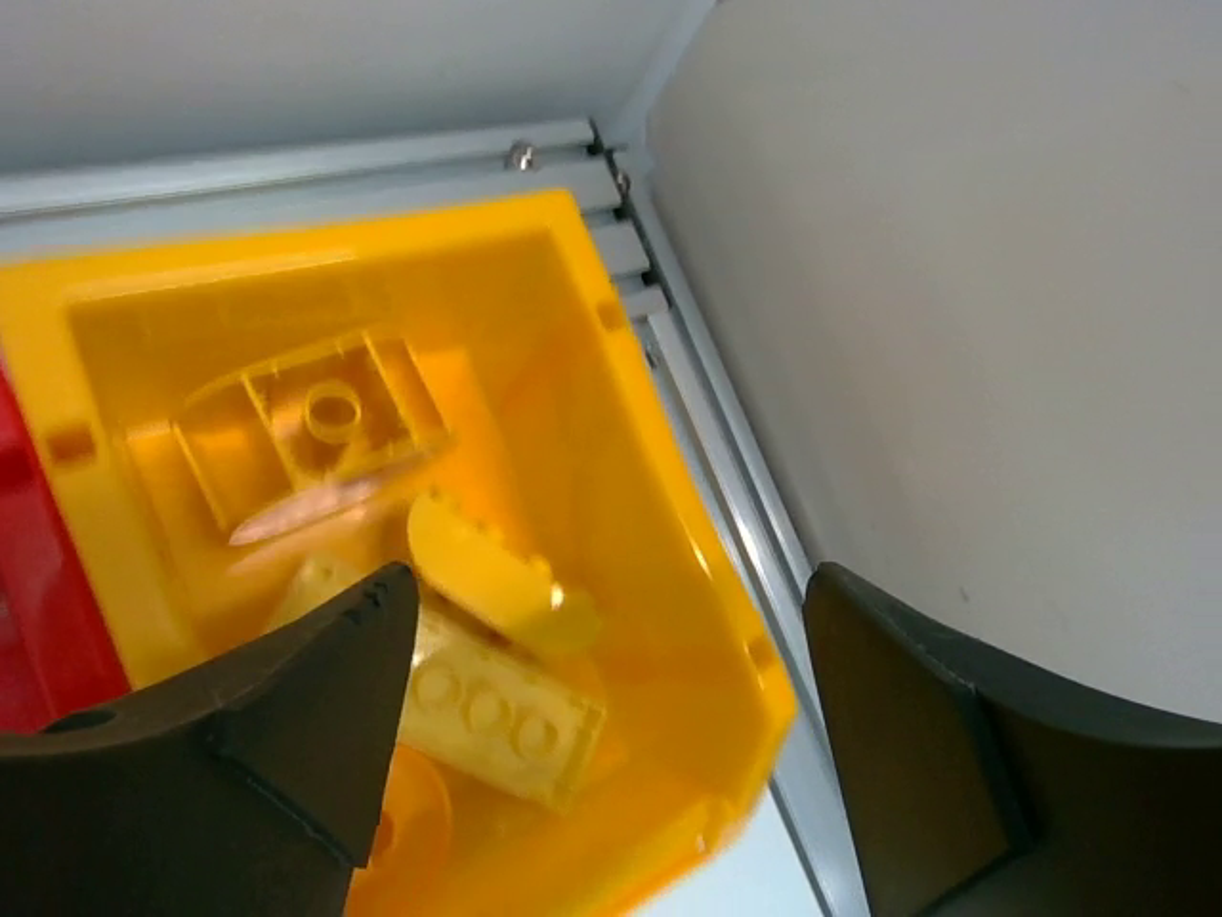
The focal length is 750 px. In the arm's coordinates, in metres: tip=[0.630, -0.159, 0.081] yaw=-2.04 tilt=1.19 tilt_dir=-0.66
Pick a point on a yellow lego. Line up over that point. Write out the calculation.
Yellow lego: pixel (510, 591)
Where the gripper would land: (518, 611)
Error right in the image ≈ -0.003 m
Error up in the image ≈ 0.005 m
Image right, in the arm's axes = (cos(yaw), sin(yaw)) = (cos(-2.04), sin(-2.04)) = (-0.452, -0.892)
Image up, in the arm's axes = (-sin(yaw), cos(yaw)) = (0.892, -0.452)
Move = error right × image right + error up × image up = -0.003 × (-0.452, -0.892) + 0.005 × (0.892, -0.452) = (0.006, 0.000) m
Target = tip + move = (0.630, -0.159) + (0.006, 0.000) = (0.636, -0.159) m
Length of the move = √(0.006² + 0.000²) = 0.006 m
Lined up before the move (within 0.02 m)? 0.006 < 0.02, so yes
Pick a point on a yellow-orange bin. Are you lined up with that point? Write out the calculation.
Yellow-orange bin: pixel (558, 453)
Where the gripper would land: (518, 611)
Error right in the image ≈ 0.009 m
Error up in the image ≈ 0.044 m
Image right, in the arm's axes = (cos(yaw), sin(yaw)) = (cos(-2.04), sin(-2.04)) = (-0.452, -0.892)
Image up, in the arm's axes = (-sin(yaw), cos(yaw)) = (0.892, -0.452)
Move = error right × image right + error up × image up = 0.009 × (-0.452, -0.892) + 0.044 × (0.892, -0.452) = (0.035, -0.028) m
Target = tip + move = (0.630, -0.159) + (0.035, -0.028) = (0.665, -0.187) m
Length of the move = √(0.035² + (-0.028)²) = 0.045 m
Lined up (within 0.02 m)? 0.045 ≥ 0.02, so no
